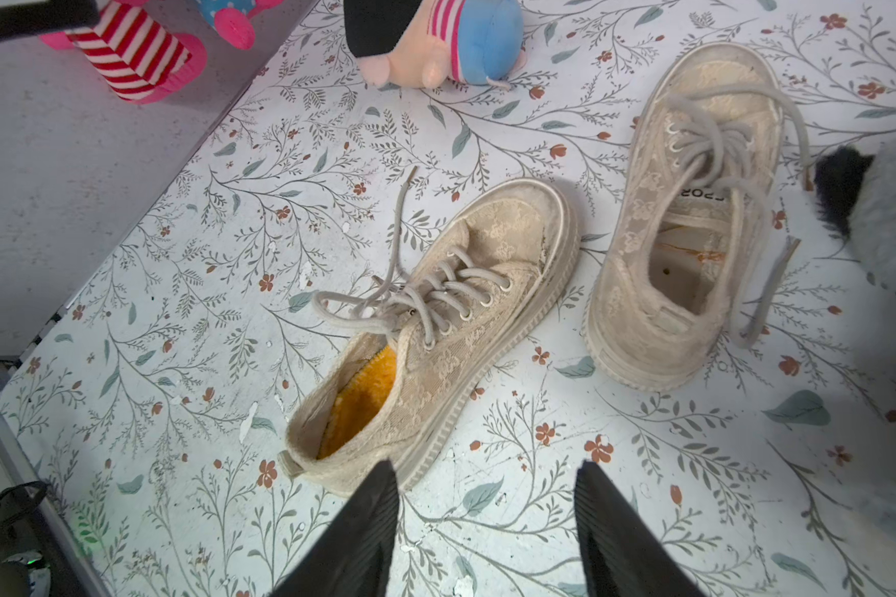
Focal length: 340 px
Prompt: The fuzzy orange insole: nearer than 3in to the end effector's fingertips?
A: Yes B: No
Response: B

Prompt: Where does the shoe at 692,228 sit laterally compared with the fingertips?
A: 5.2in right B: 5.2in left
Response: A

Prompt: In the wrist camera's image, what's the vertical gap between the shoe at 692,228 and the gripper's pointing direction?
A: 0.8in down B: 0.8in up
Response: B

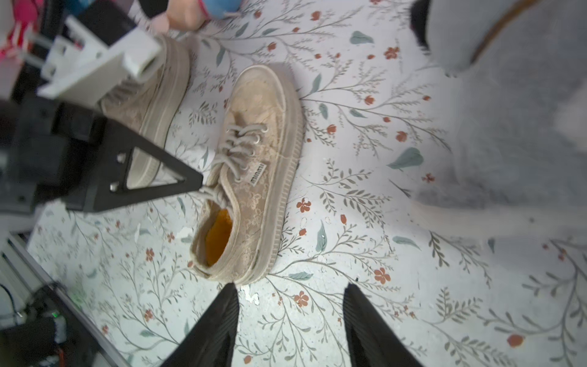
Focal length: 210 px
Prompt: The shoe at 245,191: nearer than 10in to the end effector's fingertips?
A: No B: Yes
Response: B

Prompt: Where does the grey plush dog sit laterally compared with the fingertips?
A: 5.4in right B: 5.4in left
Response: A

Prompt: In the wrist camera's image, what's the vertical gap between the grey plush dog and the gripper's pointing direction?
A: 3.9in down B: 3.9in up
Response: B

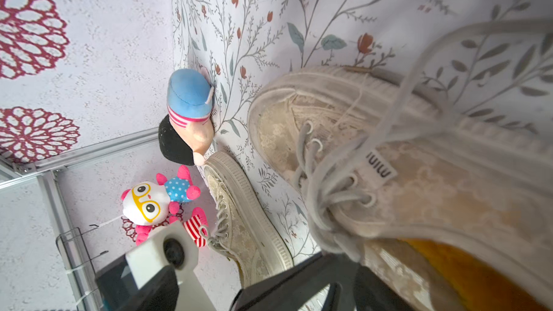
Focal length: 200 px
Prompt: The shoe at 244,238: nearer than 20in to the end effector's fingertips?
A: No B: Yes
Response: B

